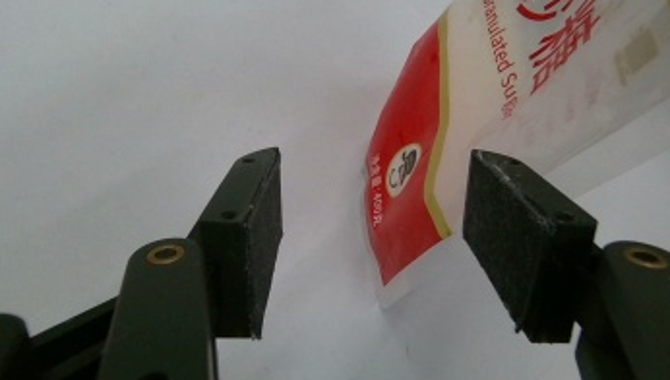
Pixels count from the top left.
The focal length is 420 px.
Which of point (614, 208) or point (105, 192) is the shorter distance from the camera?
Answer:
Point (105, 192), by the look of it.
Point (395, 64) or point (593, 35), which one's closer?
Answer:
That's point (593, 35).
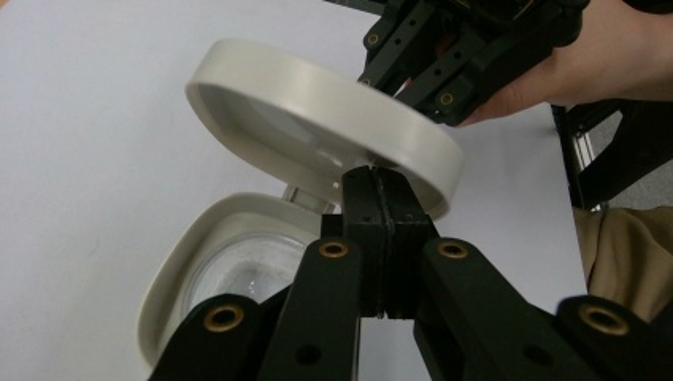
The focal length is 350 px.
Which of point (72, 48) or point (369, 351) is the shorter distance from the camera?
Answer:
Point (369, 351), by the look of it.
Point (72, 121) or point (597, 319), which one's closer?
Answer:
That's point (597, 319).
